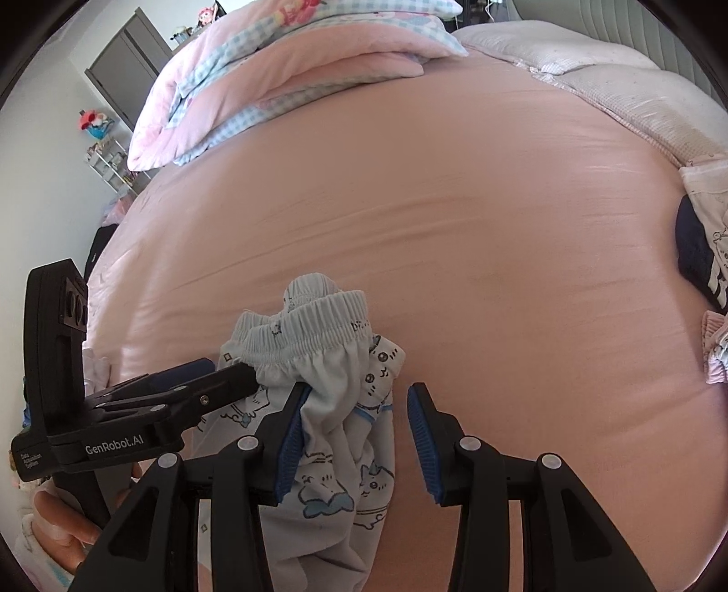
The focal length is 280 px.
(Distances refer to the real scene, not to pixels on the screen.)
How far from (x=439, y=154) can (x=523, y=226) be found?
126 millimetres

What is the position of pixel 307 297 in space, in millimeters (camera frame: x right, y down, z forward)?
(-28, -9, 137)

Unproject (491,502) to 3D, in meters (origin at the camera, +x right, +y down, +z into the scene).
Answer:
(0.031, 0.045, 0.052)

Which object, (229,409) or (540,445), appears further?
(229,409)

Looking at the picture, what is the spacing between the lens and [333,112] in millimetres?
414

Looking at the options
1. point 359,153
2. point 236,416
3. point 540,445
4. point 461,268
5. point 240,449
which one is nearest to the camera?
point 240,449

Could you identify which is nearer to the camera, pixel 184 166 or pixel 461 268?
pixel 461 268

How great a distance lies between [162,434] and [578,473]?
0.20 m

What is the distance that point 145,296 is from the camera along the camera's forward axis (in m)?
0.34

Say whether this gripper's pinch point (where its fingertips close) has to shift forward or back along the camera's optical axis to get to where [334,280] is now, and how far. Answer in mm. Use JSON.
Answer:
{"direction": "forward", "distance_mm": 72}

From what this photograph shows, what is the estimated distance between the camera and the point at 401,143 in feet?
0.89

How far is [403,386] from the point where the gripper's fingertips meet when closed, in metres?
0.03

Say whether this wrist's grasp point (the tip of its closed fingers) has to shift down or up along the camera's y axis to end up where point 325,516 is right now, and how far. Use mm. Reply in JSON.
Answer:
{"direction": "down", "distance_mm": 41}

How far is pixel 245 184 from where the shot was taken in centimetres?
36.8

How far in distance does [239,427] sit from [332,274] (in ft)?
0.41

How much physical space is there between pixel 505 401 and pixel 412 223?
0.14 m

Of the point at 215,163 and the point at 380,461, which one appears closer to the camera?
the point at 380,461

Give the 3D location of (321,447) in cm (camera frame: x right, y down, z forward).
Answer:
(-1.7, 5.2, 10.3)

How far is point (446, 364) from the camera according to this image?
144mm

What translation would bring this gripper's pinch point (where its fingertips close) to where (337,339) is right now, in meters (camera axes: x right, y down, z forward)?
(-0.013, -0.026, -0.007)

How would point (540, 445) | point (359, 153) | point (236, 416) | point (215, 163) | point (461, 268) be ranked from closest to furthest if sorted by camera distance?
point (540, 445), point (236, 416), point (461, 268), point (359, 153), point (215, 163)

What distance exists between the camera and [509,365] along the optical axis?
0.13 meters

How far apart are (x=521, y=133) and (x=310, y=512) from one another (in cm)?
35.7

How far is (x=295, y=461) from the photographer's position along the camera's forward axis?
0.09 m

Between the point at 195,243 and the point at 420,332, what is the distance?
0.34m

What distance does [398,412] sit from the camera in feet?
0.46

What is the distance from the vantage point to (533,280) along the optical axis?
14.6 centimetres
